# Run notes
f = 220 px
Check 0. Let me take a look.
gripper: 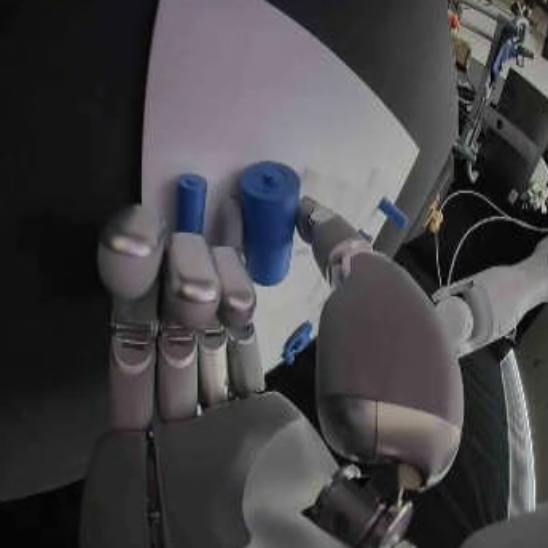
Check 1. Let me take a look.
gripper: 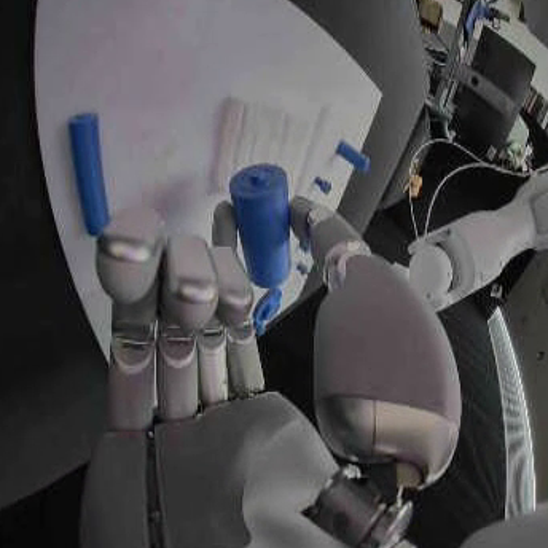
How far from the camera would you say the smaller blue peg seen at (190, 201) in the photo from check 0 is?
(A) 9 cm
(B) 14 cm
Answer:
A
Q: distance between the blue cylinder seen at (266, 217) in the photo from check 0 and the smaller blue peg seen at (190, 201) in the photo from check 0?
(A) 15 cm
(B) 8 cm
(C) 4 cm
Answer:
C
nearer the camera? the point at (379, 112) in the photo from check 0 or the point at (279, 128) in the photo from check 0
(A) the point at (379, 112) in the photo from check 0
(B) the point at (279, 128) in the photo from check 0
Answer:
B
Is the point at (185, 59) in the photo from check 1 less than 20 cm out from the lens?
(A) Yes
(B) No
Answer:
A
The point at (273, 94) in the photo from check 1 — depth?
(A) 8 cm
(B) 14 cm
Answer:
B
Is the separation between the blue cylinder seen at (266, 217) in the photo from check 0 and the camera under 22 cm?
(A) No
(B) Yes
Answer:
B
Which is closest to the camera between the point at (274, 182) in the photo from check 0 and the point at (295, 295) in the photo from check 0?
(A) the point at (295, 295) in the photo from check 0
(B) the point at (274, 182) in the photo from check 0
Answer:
B
